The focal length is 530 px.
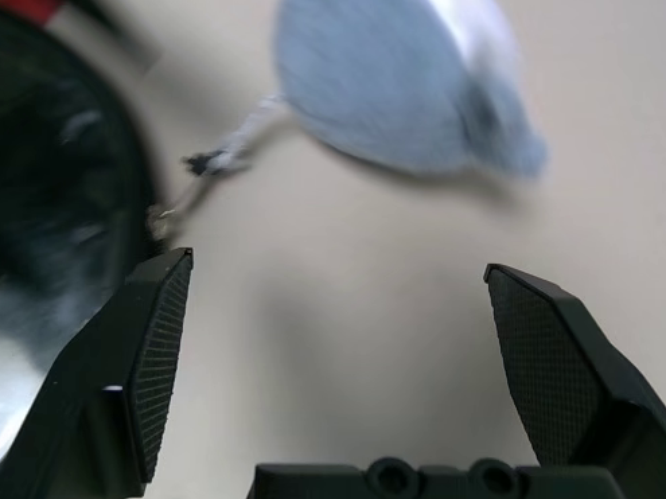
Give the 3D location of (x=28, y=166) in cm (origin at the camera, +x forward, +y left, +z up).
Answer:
(20.6, 12.0, 3.3)

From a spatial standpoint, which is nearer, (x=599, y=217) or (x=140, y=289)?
(x=140, y=289)

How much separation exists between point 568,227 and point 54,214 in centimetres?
21.0

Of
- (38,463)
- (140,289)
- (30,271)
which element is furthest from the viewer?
(30,271)

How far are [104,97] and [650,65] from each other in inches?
9.43

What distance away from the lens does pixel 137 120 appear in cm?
21.8

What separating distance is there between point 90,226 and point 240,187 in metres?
0.060

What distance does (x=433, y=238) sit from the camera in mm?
221

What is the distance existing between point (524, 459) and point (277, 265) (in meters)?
0.125

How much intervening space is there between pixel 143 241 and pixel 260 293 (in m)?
0.051

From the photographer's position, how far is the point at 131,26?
8.79 inches

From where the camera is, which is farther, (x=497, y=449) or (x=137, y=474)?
(x=497, y=449)

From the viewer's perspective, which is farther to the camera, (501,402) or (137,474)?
(501,402)

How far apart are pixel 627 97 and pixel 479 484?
0.744 ft

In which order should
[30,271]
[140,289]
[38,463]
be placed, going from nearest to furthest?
[38,463] < [140,289] < [30,271]

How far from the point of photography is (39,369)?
0.652 ft

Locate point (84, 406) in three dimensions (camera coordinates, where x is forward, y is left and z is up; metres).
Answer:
(0.075, 0.036, -0.023)

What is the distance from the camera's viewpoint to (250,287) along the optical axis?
8.41 inches

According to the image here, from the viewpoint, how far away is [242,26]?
0.743 ft

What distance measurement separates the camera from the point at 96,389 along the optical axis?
3.08 inches

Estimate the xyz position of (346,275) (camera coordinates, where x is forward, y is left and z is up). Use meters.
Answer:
(0.217, -0.005, -0.010)

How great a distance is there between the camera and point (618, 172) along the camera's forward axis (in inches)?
9.05

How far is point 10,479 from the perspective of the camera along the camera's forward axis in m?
0.064
